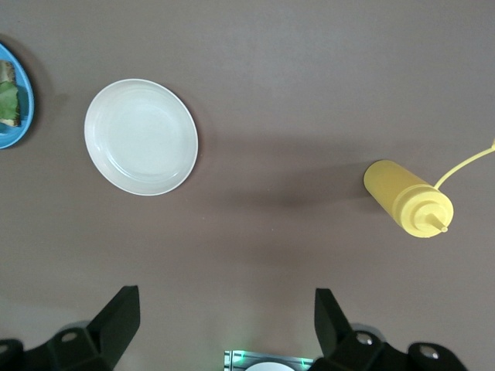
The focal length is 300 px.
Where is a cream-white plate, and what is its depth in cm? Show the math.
Location: (140, 129)
Opposite edges: (141, 79), (141, 195)
Apparent size = 195 - 79 = 116 px
Physical size ≈ 20.0 cm
Distance = focal length · physical size / apparent size = 300 · 20.0 / 116 = 51.7 cm
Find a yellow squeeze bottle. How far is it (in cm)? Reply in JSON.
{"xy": [416, 205], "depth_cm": 36.5}
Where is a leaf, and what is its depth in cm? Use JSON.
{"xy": [9, 102], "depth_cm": 51.3}
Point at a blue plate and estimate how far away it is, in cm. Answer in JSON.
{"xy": [11, 134], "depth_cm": 53.2}
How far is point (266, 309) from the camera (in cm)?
62.0
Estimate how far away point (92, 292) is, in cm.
64.6
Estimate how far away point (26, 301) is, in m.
0.671
